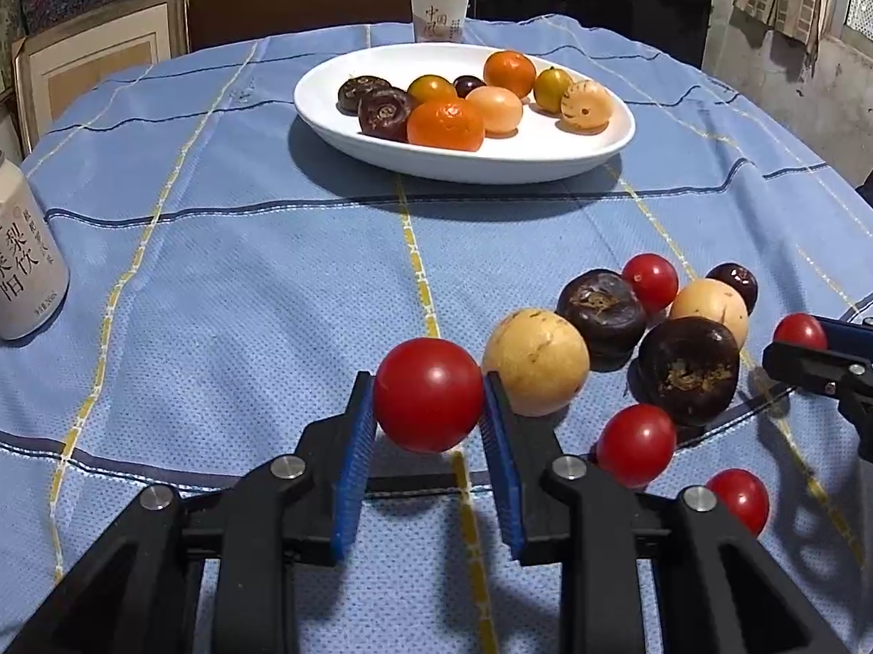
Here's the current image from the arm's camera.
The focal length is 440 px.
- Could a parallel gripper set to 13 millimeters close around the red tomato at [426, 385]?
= no
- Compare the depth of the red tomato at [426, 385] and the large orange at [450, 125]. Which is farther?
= large orange
